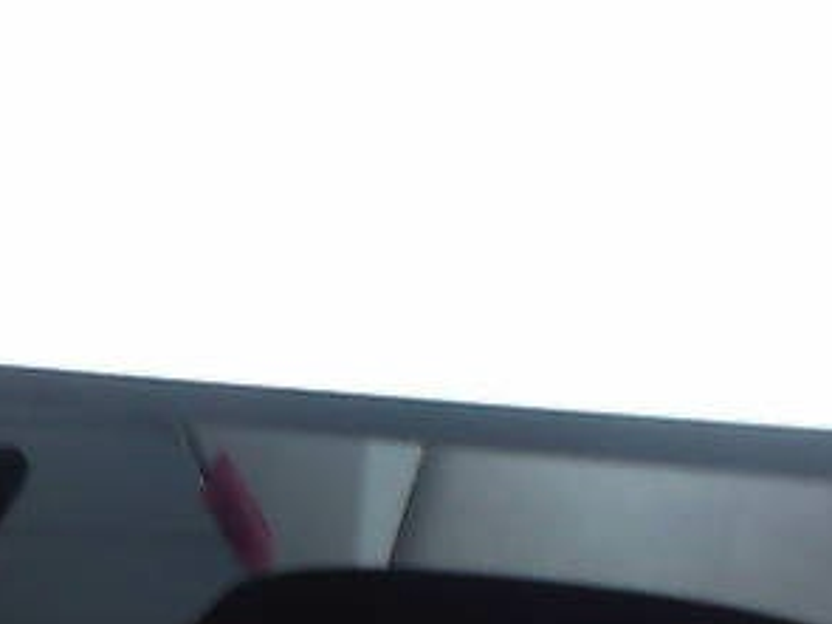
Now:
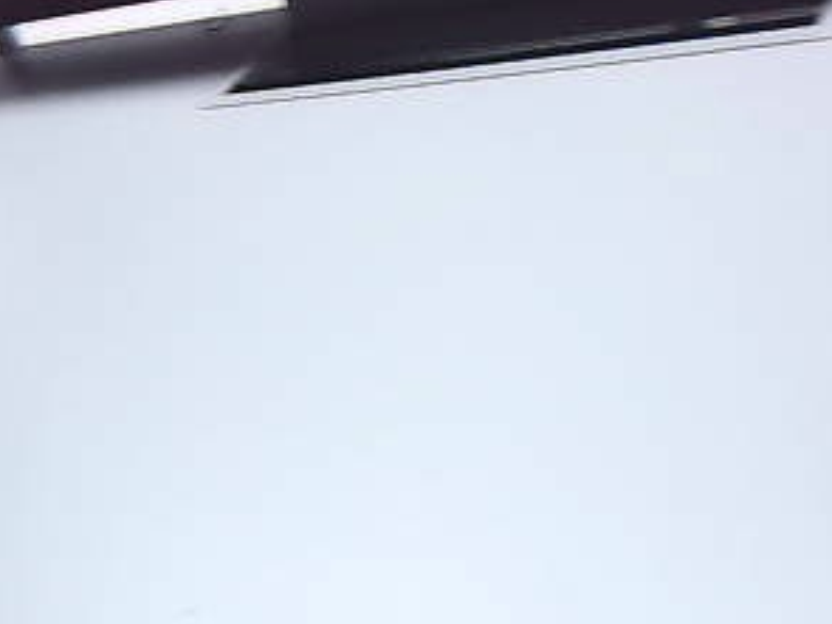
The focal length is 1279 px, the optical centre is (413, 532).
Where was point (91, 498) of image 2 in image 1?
[145, 116]
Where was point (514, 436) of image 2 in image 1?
[485, 59]
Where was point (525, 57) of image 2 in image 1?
out of view
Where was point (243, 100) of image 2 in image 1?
out of view
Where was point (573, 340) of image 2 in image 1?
out of view
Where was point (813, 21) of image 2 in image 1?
out of view
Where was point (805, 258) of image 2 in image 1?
out of view
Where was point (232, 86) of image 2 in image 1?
out of view
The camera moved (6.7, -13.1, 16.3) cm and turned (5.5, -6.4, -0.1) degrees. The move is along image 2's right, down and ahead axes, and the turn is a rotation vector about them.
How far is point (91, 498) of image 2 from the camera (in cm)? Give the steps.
Match in image 1: (145, 116)
Lens distortion: small
With the camera's turn undone = (145, 116) rotated by (-5.5, 6.4, 0.1) degrees = (297, 253)
Parallax in y = 253 - 498 = -245 px
Pixels from centre = 253 - 532 = -279 px
Depth = (focal length * move down - pixels from centre * move ahead) / parallax = (1279 * (-13.1) - (-279) * 16.3) / (-245) = (-16754.9 - (-4547.7)) / (-245) = -12207.2 / (-245) = 49.8 cm
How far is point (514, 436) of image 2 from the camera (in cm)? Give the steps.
Match in image 1: (485, 59)
Lens distortion: small
With the camera's turn undone = (485, 59) rotated by (-5.5, 6.4, 0.1) degrees = (626, 190)
Parallax in y = 190 - 436 = -246 px
Pixels from centre = 190 - 532 = -342 px
Depth = (focal length * move down - pixels from centre * move ahead) / parallax = (1279 * (-13.1) - (-342) * 16.3) / (-246) = (-16754.9 - (-5574.6)) / (-246) = -11180.3 / (-246) = 45.4 cm
